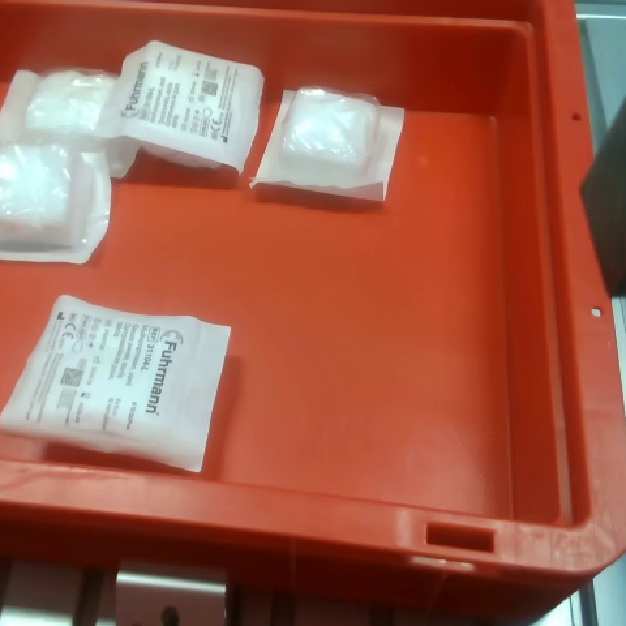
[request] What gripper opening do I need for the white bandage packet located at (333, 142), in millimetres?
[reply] 70
